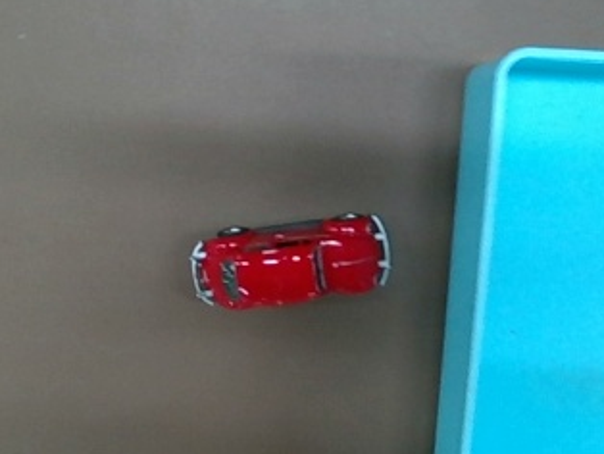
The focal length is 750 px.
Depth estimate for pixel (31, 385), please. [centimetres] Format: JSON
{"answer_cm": 47.3}
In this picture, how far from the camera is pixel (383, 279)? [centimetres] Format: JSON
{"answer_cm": 44.4}
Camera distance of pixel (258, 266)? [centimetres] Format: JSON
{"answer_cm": 42.4}
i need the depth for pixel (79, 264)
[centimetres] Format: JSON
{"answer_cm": 45.5}
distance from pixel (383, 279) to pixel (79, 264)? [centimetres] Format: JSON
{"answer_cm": 18.5}
